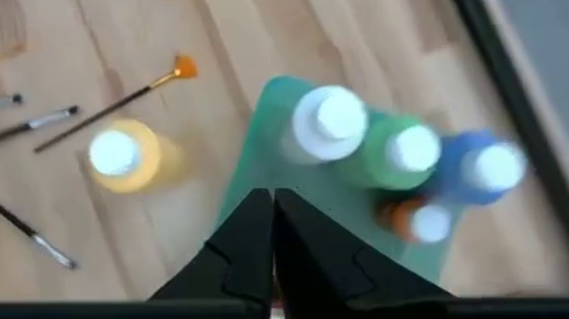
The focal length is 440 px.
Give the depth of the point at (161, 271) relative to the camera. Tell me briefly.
41.7 cm, roughly.
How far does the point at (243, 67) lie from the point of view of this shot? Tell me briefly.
43.6 cm.
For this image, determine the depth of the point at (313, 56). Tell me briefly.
Its depth is about 44.3 cm.
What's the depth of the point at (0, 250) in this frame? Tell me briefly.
Estimated at 40.4 cm.
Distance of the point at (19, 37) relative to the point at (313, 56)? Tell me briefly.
Around 29.7 cm.
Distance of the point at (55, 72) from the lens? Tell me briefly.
Its depth is about 42.0 cm.
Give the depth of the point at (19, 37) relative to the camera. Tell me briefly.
41.8 cm.
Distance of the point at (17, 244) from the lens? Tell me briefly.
40.6 cm from the camera.
